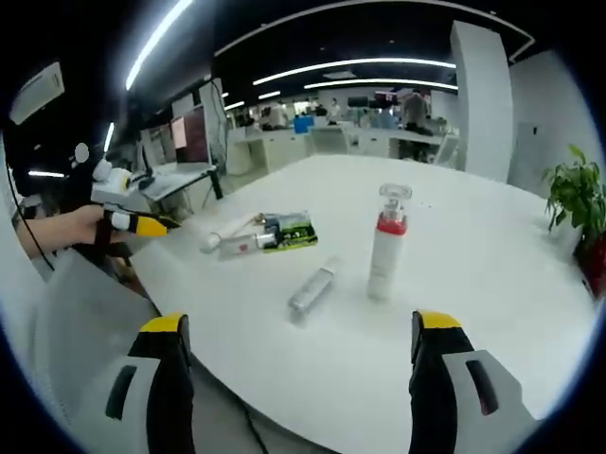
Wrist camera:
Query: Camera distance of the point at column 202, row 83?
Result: 43.7 cm
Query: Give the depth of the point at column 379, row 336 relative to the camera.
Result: 22.5 cm
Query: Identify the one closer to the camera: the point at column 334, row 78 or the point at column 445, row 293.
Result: the point at column 445, row 293
